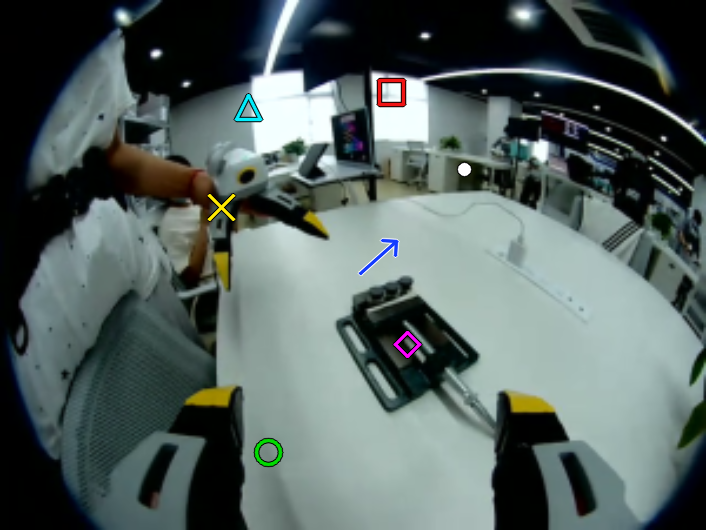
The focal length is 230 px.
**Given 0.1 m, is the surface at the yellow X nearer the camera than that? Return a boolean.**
False

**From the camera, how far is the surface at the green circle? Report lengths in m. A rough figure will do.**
Around 0.2 m.

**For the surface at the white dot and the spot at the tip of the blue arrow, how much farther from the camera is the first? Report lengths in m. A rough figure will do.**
Around 2.9 m.

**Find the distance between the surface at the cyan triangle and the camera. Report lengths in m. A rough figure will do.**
Around 2.9 m.

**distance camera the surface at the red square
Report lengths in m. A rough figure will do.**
Around 3.7 m.

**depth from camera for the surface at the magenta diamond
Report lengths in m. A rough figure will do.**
Around 0.3 m.

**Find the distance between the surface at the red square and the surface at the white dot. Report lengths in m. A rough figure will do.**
Around 2.3 m.

